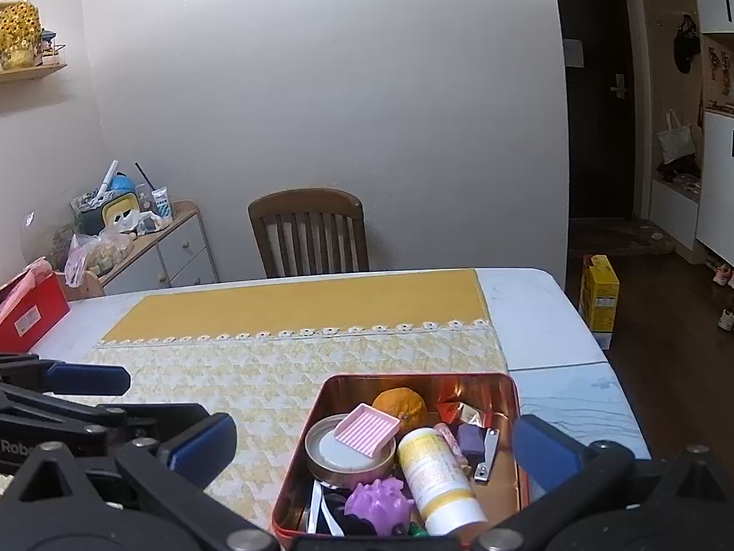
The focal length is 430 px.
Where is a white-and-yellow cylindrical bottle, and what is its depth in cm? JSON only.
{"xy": [440, 480], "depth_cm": 30.2}
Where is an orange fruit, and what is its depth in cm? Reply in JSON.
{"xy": [400, 406], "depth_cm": 37.5}
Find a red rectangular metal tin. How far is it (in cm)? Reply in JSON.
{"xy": [509, 386], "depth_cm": 37.7}
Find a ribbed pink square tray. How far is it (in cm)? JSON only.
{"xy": [365, 429], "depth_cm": 35.9}
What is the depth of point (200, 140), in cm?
128.8
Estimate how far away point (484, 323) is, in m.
0.572
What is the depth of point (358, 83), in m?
1.179
